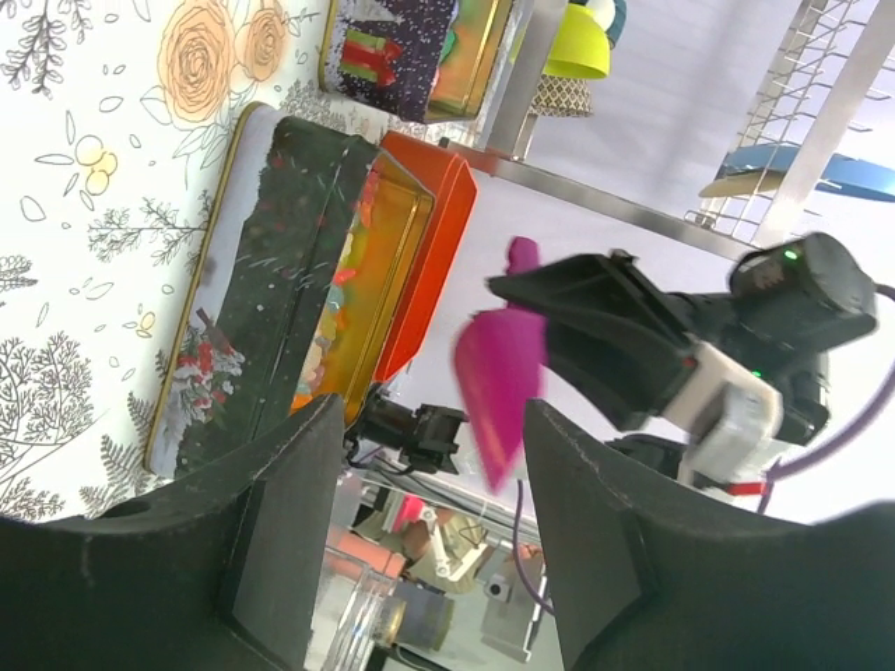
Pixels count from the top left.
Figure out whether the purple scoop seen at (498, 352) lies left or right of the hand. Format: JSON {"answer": "right"}
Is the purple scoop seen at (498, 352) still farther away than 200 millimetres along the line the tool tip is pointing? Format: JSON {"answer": false}
